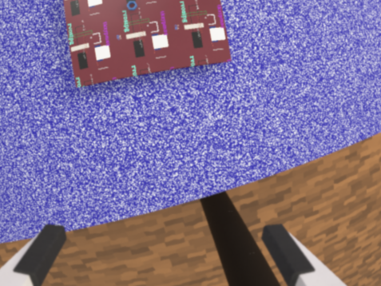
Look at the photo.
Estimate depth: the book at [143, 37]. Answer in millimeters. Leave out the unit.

253

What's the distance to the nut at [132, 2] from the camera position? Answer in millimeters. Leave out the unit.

239

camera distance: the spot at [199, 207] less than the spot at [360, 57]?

No.

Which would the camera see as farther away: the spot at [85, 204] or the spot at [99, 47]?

spot at [85, 204]

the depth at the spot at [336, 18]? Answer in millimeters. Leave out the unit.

289

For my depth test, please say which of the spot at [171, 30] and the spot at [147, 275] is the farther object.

spot at [147, 275]

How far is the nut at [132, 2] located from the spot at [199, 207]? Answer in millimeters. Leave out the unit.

1132

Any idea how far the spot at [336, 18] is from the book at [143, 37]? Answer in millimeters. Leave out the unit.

267

